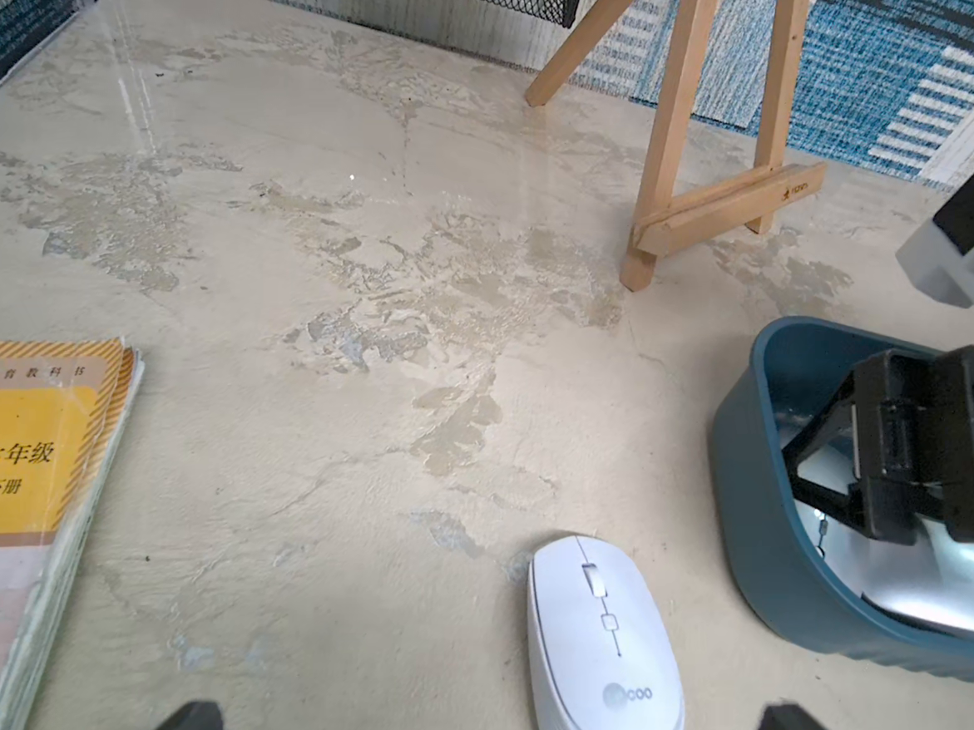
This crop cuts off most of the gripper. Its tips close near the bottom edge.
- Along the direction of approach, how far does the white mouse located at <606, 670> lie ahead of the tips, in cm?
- That'd be 8.5 cm.
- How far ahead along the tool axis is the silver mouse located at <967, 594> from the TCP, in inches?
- 5.6 in from the fingertips.
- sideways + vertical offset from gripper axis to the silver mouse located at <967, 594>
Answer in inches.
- It's 9.0 in to the right and 4.2 in down.
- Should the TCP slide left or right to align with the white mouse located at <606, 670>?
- Hmm, right.
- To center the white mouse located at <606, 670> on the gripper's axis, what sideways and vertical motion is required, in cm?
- The sideways and vertical offset from the gripper's axis to the white mouse located at <606, 670> is 4.2 cm to the right and 8.9 cm down.
